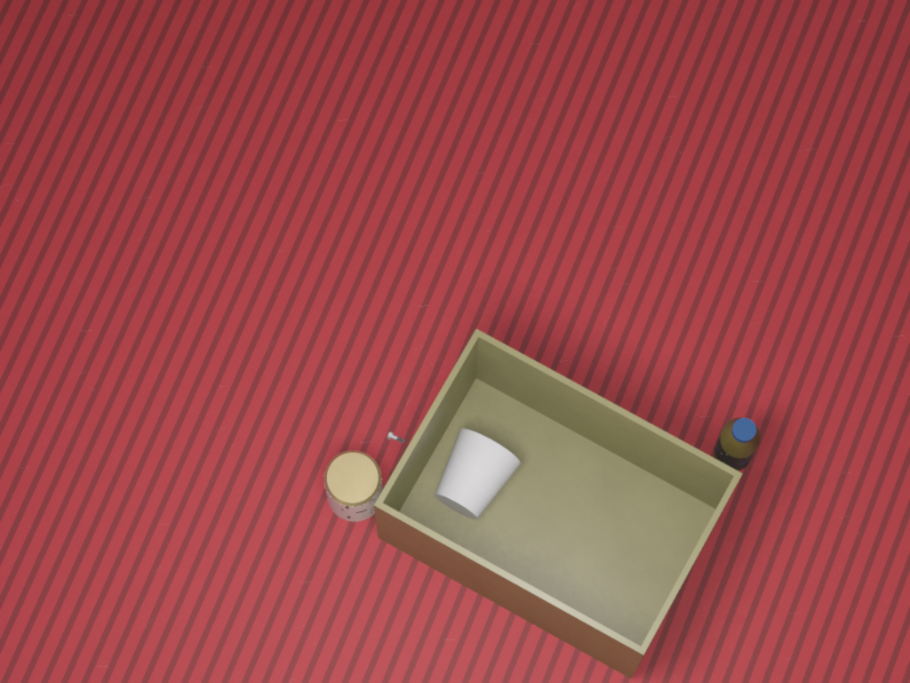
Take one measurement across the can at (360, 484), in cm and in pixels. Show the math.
Actual span ≈ 7.2 cm
Opposite edges: (326, 489), (381, 482)
Apparent span = √((381 - 326)² + (489 - 482)²) = 55 px
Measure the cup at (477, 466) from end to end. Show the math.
Actual span ≈ 10.2 cm
Opposite edges: (453, 508), (493, 441)
Apparent span = √((493 - 453)² + (508 - 441)²) = 78 px
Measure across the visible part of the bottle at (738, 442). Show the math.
Actual span ≈ 4.9 cm
Opposite edges: (720, 433), (754, 450)
Apparent span = √((754 - 720)² + (450 - 433)²) = 38 px
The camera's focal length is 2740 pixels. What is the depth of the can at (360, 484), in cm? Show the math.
Distance from the camera = focal length × actual span / apparent span = 2740 × 7.2 / 55 = 358.7 cm
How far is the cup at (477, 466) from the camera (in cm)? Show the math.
Distance from the camera = focal length × actual span / apparent span = 2740 × 10.2 / 78 = 358.3 cm
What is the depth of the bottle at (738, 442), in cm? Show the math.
Distance from the camera = focal length × actual span / apparent span = 2740 × 4.9 / 38 = 353.3 cm
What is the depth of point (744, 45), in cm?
378.6
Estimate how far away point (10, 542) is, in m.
3.603
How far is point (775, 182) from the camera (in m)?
3.736
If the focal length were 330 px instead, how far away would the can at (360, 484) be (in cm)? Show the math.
Distance from the camera = focal length × actual span / apparent span = 330 × 7.2 / 55 = 43.2 cm
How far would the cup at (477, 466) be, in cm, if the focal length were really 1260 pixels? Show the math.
Distance from the camera = focal length × actual span / apparent span = 1260 × 10.2 / 78 = 164.8 cm
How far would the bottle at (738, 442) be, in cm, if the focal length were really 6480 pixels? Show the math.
Distance from the camera = focal length × actual span / apparent span = 6480 × 4.9 / 38 = 835.6 cm
